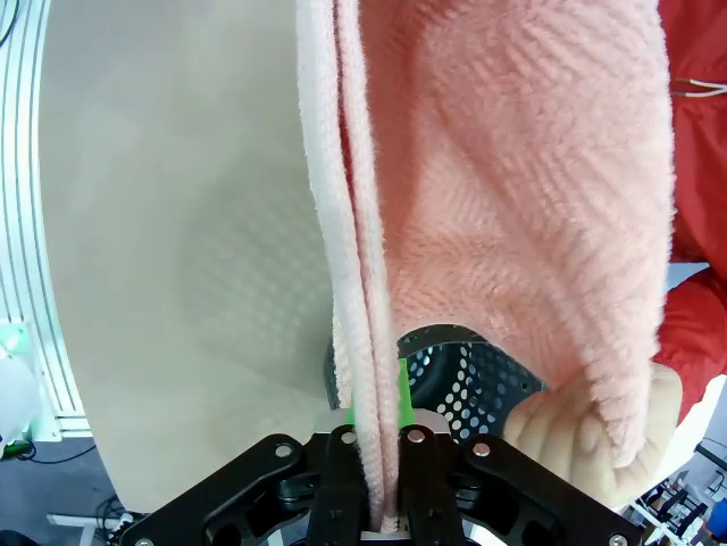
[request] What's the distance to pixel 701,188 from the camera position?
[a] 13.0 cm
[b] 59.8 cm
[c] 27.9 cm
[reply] c
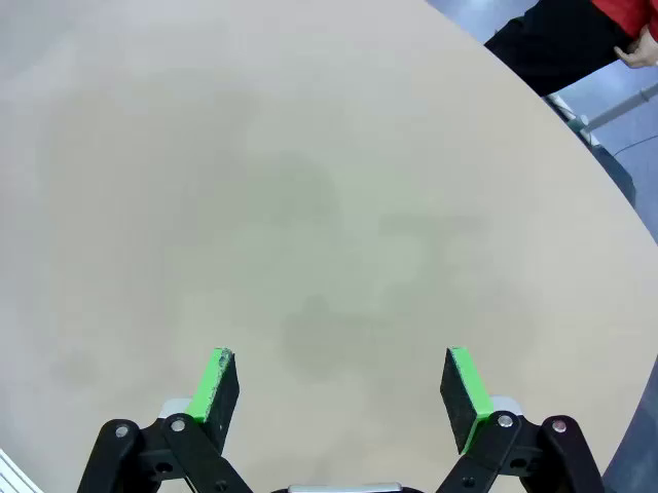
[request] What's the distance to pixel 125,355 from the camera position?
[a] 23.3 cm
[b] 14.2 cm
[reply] a
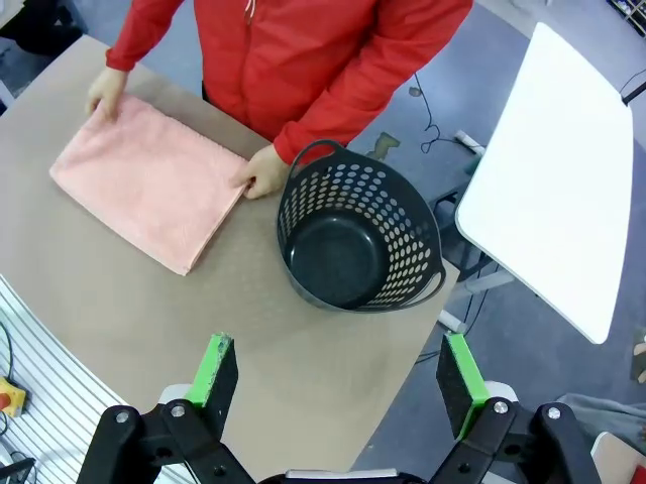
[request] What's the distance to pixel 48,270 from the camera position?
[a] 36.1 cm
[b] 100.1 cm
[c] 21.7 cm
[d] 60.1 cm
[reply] d
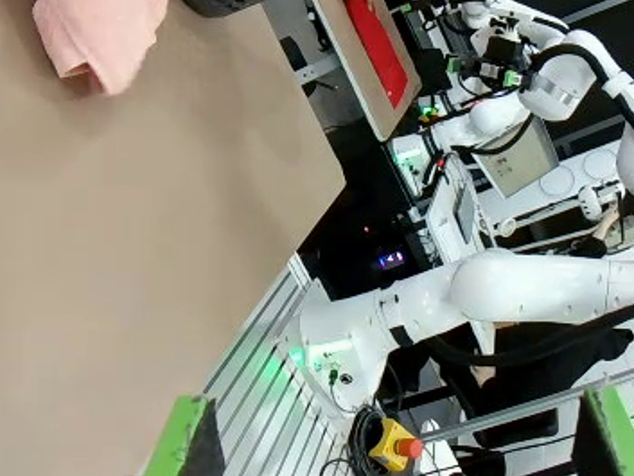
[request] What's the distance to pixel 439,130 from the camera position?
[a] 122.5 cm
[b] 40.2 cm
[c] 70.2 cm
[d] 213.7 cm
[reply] d
